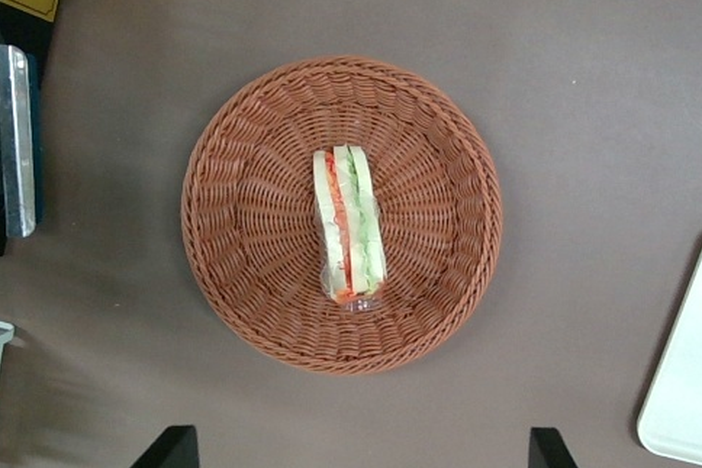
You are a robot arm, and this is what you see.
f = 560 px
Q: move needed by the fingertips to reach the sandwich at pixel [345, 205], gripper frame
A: left by 43 millimeters, up by 40 millimeters, forward by 352 millimeters
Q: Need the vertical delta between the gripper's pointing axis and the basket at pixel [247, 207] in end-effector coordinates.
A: up by 33 millimeters
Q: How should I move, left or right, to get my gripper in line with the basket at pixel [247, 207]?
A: left
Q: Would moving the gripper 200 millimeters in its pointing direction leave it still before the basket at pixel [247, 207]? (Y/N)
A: Y
